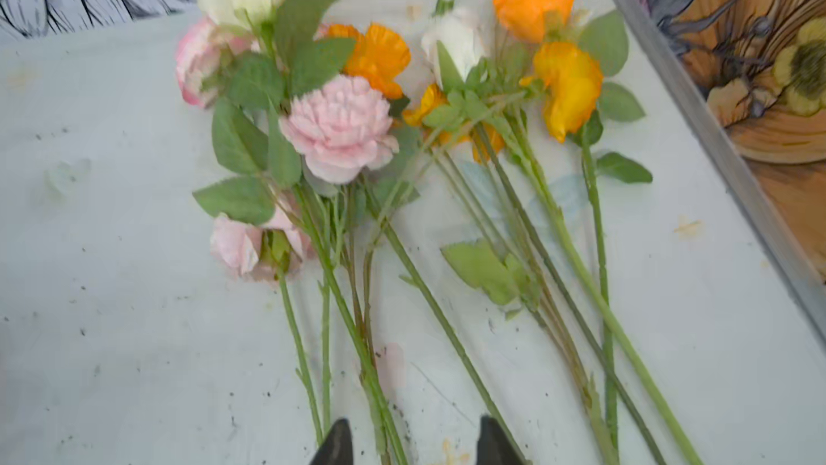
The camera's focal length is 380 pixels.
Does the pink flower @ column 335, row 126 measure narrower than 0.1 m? Yep
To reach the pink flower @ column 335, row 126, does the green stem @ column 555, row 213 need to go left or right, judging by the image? Left
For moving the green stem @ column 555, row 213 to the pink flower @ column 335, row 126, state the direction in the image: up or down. Up
